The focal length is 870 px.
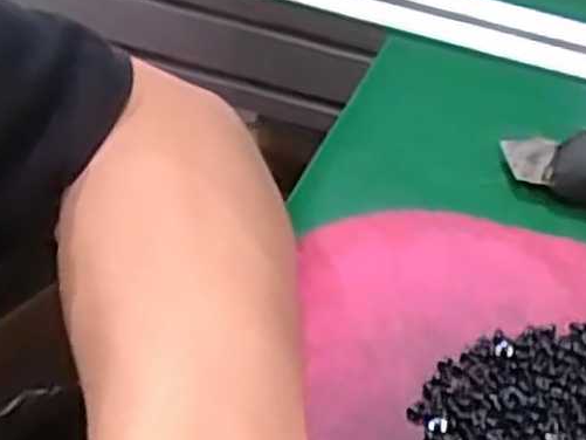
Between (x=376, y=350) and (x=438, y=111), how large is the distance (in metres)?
0.135

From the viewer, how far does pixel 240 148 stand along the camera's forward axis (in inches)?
12.07

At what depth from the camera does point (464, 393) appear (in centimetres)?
26.7

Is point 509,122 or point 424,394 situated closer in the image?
point 424,394

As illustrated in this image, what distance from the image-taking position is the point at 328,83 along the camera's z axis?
45.9 cm

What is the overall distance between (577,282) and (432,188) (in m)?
0.080

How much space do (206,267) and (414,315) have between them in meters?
0.080

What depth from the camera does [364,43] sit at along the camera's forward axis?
424 millimetres

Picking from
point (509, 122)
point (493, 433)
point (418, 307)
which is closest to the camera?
point (493, 433)

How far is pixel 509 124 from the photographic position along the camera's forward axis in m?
0.358

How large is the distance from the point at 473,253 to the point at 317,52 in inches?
6.90

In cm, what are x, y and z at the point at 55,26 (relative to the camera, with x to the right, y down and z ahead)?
(-7.5, -6.4, 31.4)

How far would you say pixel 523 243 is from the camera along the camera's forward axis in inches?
12.13

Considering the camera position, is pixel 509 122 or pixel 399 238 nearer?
pixel 399 238

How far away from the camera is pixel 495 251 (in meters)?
0.308

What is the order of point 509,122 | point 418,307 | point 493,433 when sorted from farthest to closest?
1. point 509,122
2. point 418,307
3. point 493,433

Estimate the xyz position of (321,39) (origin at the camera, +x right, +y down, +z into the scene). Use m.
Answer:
(0.015, -0.089, 0.437)

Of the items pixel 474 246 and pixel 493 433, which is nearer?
pixel 493 433

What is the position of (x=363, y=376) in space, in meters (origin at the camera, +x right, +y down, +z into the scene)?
(0.023, 0.049, 0.278)

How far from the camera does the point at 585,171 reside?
31.8 centimetres

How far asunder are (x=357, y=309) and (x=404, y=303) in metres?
0.016

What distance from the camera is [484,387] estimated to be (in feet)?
0.877

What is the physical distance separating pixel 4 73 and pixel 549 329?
0.192 metres
